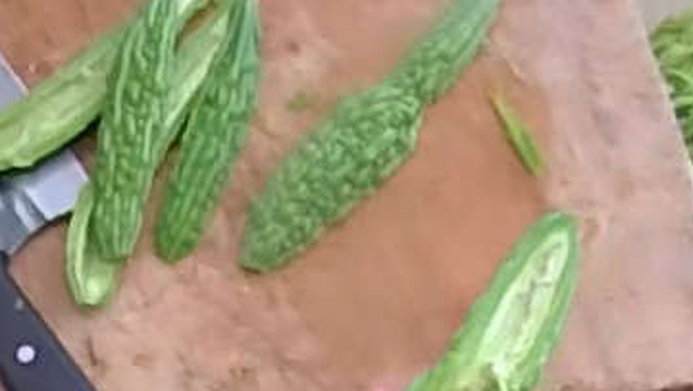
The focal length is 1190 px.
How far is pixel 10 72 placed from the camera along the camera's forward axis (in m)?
0.575

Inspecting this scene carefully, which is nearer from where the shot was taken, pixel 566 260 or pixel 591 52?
pixel 566 260

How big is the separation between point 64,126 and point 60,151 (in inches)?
0.47

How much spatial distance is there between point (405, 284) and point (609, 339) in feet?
0.296

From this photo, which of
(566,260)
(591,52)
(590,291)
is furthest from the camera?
(591,52)

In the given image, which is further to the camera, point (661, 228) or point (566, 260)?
point (661, 228)

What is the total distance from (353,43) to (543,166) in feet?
0.366

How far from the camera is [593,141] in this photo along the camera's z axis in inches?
21.91

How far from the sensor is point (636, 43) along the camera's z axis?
0.580 metres

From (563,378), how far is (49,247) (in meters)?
0.237

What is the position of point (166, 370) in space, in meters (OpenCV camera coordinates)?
(-0.078, 0.076, 0.514)

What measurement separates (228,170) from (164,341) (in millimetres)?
85

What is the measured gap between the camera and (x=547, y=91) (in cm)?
56.8

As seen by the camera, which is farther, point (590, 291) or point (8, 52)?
point (8, 52)

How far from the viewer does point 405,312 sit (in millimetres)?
517

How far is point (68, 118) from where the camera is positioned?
553 millimetres

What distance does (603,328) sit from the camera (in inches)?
20.40

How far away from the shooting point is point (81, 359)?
0.516m

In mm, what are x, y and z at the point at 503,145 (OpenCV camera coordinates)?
(72, -23, 547)

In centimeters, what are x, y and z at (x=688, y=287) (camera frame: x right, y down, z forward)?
(14.7, 4.0, 51.9)

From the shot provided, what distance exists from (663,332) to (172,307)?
21.3cm

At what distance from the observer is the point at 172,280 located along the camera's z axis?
53.2 centimetres

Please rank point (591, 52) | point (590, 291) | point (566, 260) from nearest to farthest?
1. point (566, 260)
2. point (590, 291)
3. point (591, 52)
